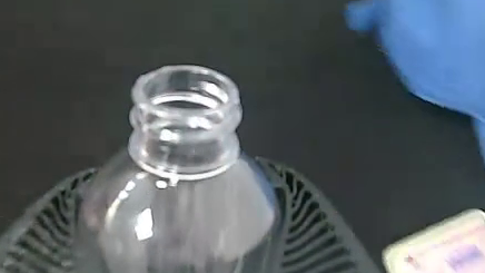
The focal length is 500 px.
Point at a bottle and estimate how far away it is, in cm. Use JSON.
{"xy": [179, 230], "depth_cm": 10.7}
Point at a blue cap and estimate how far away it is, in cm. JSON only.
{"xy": [471, 22], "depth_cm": 29.2}
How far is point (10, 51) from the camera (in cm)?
30.3
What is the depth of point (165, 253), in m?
0.107
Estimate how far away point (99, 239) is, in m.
0.108
